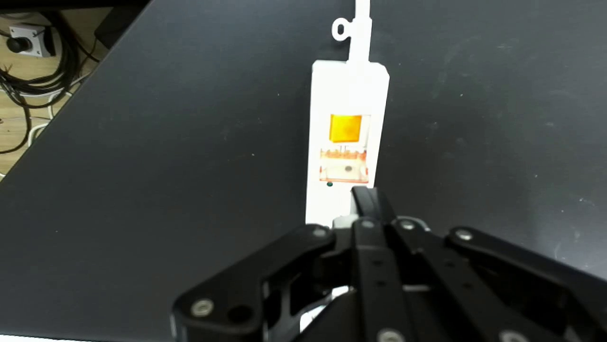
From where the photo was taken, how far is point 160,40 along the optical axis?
0.253 metres

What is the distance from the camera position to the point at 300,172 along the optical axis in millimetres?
296

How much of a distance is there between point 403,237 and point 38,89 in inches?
51.24

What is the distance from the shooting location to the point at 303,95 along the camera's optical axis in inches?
10.45

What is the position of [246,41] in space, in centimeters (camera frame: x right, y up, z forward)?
(-4.2, 9.4, 25.0)

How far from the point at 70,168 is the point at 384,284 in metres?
0.316

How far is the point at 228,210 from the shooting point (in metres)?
0.317

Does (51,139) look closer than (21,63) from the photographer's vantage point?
Yes

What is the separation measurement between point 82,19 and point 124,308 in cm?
92.1

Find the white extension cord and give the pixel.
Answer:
(348,90)

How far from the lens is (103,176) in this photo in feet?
1.010

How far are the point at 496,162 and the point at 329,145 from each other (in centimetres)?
14.3

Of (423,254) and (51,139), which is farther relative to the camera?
(51,139)

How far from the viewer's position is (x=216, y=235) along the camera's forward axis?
331 millimetres

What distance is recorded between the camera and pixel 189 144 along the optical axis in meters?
0.289

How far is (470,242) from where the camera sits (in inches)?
4.55

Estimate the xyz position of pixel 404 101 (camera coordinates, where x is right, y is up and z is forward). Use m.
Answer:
(0.075, 0.054, 0.264)

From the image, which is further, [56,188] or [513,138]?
[56,188]
